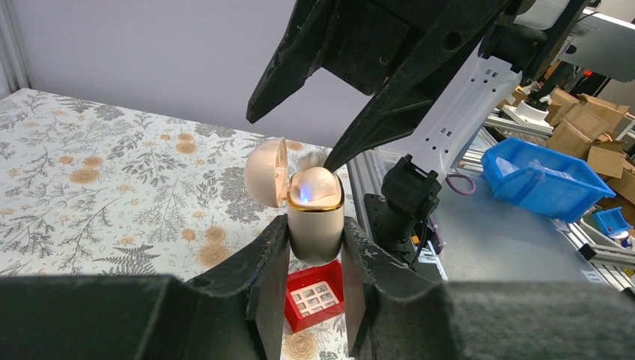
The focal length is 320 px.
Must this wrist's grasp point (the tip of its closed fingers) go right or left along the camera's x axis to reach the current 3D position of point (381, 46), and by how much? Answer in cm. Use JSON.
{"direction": "right", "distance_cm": 3.8}

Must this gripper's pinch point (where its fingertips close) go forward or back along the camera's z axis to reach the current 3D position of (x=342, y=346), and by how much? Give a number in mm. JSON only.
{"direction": "forward", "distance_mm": 254}

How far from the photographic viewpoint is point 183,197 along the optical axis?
53.7cm

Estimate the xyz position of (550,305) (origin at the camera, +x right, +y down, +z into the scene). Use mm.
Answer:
(23, 12, 32)

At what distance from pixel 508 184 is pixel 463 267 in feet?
1.02

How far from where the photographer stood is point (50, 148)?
21.56 inches

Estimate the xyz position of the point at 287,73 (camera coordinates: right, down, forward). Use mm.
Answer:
(-16, -55, 163)

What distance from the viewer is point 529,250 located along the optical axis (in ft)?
2.17

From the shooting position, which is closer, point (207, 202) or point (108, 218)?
point (108, 218)

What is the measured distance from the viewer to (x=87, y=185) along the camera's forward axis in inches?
19.91

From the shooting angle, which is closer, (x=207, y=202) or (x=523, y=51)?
(x=523, y=51)

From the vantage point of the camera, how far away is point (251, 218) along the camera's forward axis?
0.54 m

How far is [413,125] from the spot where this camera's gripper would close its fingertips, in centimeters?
8.9

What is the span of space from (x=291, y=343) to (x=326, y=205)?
332 mm

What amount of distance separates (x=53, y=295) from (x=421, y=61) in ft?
0.49

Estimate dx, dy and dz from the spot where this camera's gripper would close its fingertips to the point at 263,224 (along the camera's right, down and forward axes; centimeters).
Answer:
(-9.0, 5.0, 38.8)

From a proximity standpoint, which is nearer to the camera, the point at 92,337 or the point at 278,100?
the point at 92,337

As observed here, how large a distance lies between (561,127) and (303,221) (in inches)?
144.20

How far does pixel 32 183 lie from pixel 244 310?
0.59 m

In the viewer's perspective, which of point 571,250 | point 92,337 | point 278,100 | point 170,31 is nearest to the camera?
point 92,337

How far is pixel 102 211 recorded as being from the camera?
47.3cm

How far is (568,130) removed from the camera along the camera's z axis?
9.380 feet

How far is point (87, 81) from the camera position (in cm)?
70.0

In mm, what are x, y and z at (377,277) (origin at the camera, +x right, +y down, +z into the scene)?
(14, 23, 79)

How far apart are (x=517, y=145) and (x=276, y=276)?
915 millimetres

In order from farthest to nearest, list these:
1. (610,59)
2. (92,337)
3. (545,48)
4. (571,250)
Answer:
(610,59)
(571,250)
(545,48)
(92,337)

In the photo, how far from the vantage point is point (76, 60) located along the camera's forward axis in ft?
2.21
